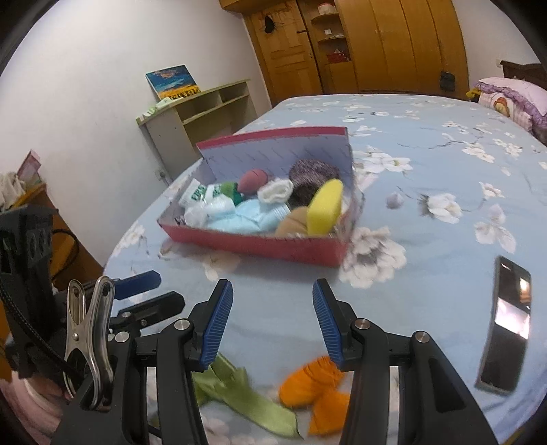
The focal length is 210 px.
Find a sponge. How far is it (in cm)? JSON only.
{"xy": [325, 206], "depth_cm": 19.1}
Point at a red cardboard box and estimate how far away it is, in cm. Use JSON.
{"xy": [270, 150], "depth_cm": 32.8}
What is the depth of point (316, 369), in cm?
13.6
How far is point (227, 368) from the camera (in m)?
0.168
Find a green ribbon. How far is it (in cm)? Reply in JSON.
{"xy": [225, 383], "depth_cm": 15.4}
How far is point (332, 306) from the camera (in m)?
0.091
